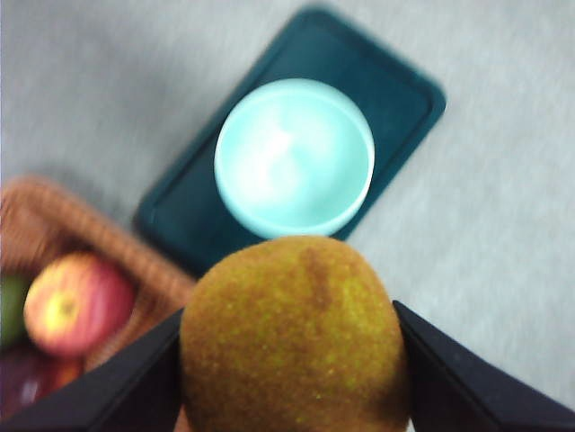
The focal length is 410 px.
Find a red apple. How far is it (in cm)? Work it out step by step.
Position in the image: (81, 299)
Opposite edges: (42, 271), (107, 337)
Size in the image = sqrt((107 - 42)^2 + (337 - 271)^2) = 93 px
Real size: about 6.6 cm
Distance from the camera = focal length * real size / size in the image = 410 * 6.6 / 93 = 29.1 cm
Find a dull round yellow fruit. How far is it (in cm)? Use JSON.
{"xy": [292, 342], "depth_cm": 8.5}
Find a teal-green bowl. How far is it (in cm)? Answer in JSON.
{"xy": [294, 159], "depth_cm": 36.9}
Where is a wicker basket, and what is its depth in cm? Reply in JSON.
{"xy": [47, 224], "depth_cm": 34.3}
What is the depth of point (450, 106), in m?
0.377
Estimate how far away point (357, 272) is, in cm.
9.8
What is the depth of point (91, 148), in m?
0.382
